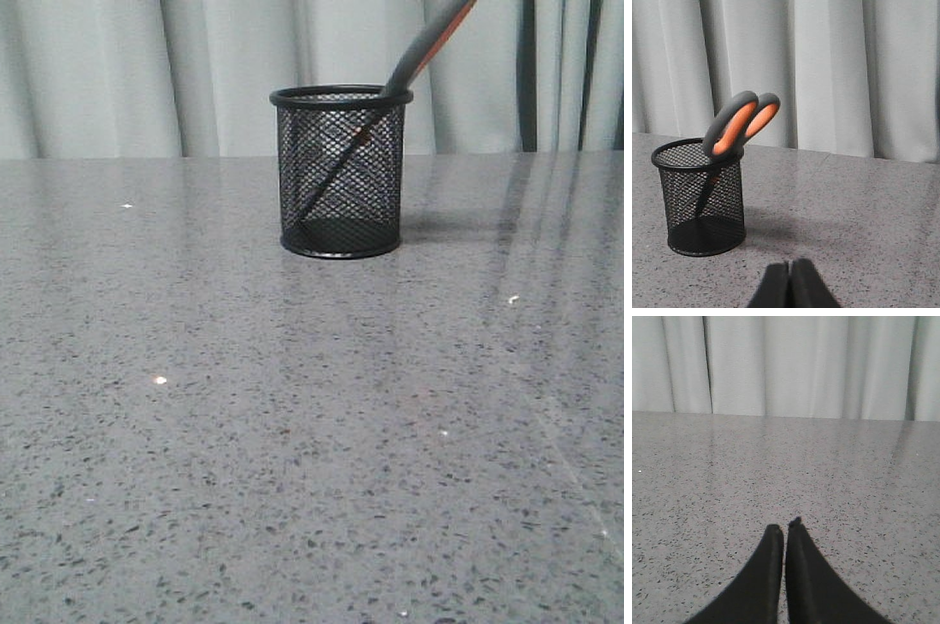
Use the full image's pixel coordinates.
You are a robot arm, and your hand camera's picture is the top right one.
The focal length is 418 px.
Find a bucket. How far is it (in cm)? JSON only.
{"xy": [703, 200], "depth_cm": 39.3}
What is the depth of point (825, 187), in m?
0.563
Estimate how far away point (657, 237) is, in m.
0.448
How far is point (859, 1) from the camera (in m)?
0.615
